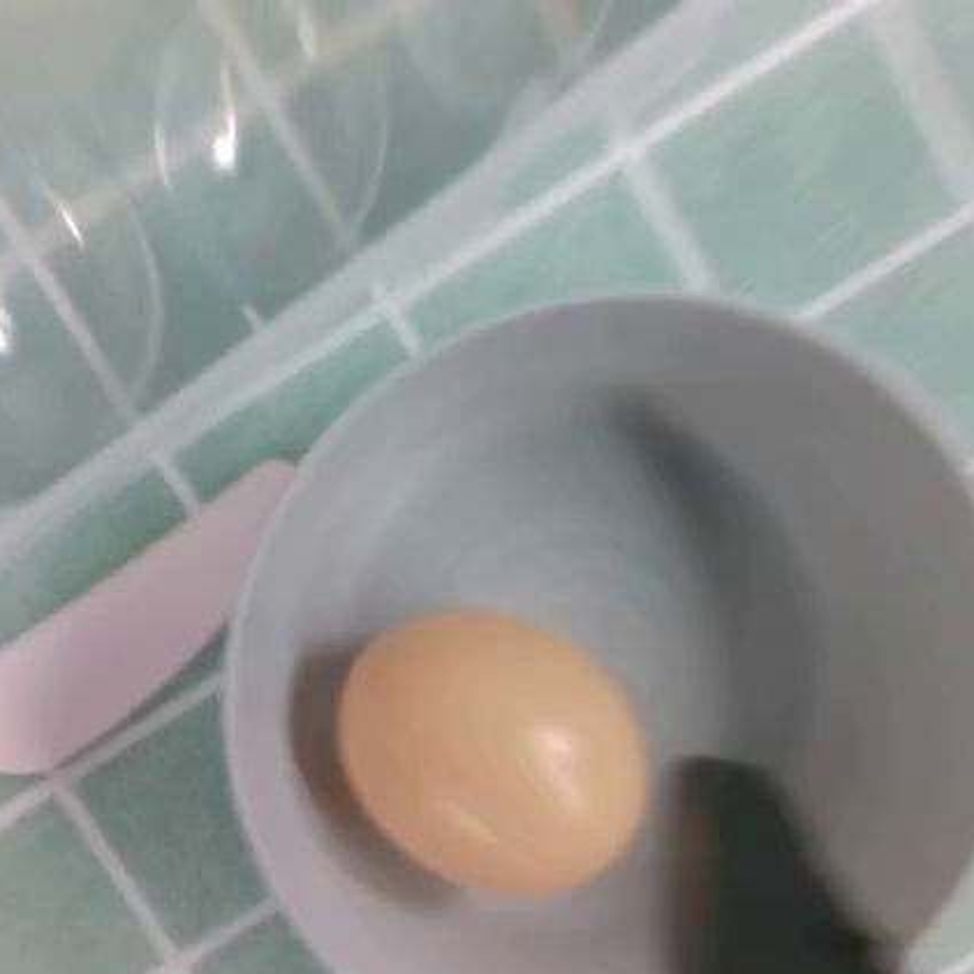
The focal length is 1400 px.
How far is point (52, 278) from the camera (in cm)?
24.8
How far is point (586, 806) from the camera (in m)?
0.224
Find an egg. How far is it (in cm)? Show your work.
Pixel: (493, 746)
Opposite edges: (341, 751), (644, 751)
Apparent span = 644 − 341 = 303 px
Physical span ≈ 5.0 cm
Depth = focal length × physical span / apparent span = 1400 × 5.0 / 303 = 23.1 cm
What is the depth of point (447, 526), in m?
0.256
